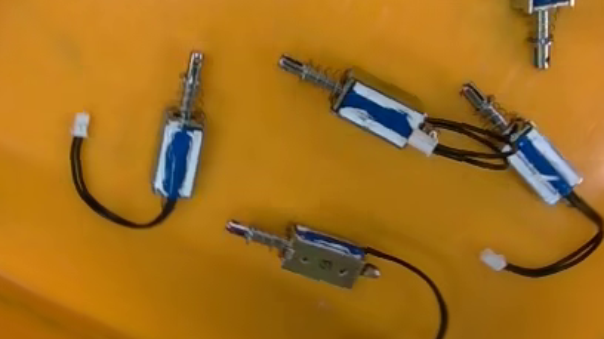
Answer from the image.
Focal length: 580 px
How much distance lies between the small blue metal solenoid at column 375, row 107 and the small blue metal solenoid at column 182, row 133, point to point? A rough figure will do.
3 in
